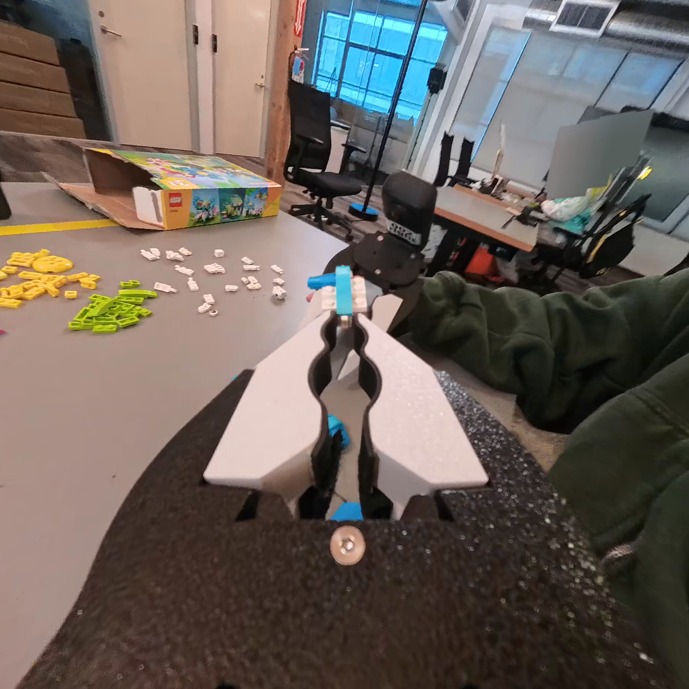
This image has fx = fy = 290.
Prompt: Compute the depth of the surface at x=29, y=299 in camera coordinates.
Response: ~27.1 centimeters

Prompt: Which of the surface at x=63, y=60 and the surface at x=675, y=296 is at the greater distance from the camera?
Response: The surface at x=63, y=60

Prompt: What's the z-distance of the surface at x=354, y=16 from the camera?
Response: ~483.9 centimeters

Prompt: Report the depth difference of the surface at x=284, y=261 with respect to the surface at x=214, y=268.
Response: ~8.6 centimeters

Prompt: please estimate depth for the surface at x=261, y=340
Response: ~31.4 centimeters

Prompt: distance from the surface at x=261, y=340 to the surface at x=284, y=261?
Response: ~21.0 centimeters

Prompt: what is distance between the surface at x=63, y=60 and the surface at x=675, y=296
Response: ~440.1 centimeters

